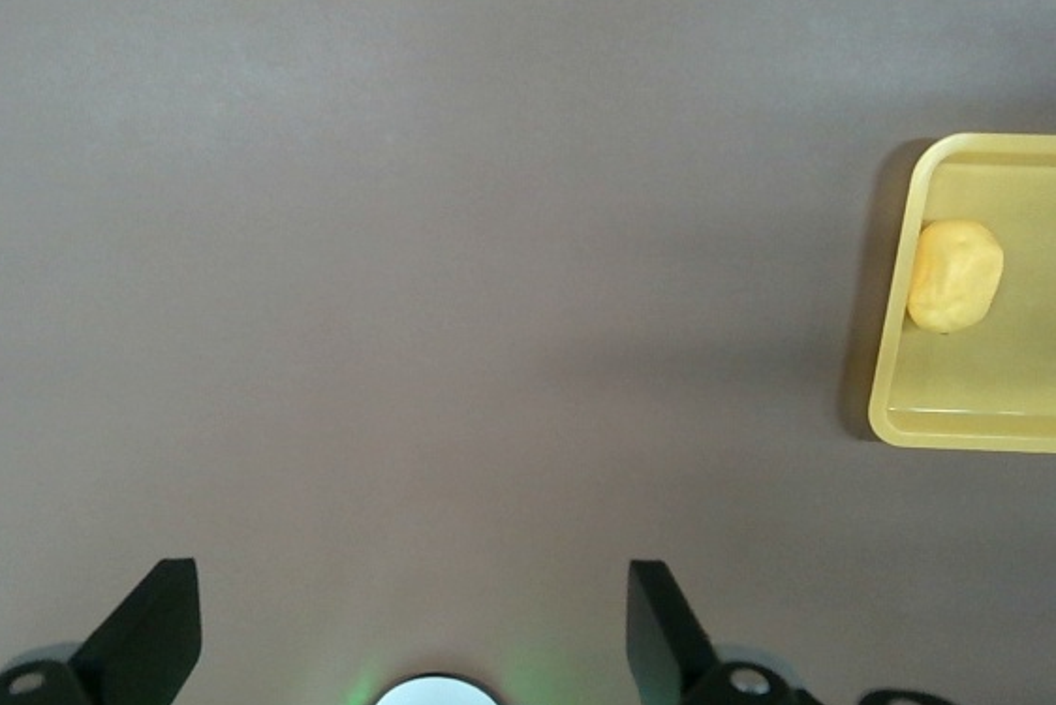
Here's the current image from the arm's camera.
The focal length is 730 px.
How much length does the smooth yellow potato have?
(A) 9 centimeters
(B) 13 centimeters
(A)
